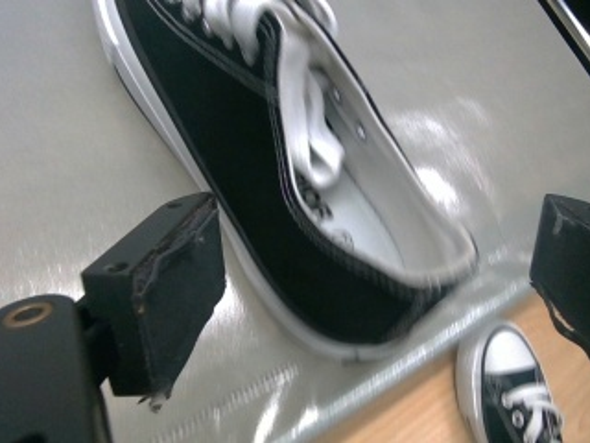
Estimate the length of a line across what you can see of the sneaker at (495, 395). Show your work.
True span ~ 8.2 cm
Endpoints: (461, 411), (542, 375)
Span in the image = sqrt((542 - 461)**2 + (411 - 375)**2) = 89 px
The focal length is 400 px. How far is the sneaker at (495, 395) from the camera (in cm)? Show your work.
Distance from the camera = focal length * true span / span in the image = 400 * 8.2 / 89 = 36.9 cm
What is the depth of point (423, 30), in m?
0.546
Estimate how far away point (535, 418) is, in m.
0.342
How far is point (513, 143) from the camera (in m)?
0.531
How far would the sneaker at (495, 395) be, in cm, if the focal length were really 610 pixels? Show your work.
Distance from the camera = focal length * true span / span in the image = 610 * 8.2 / 89 = 56.2 cm
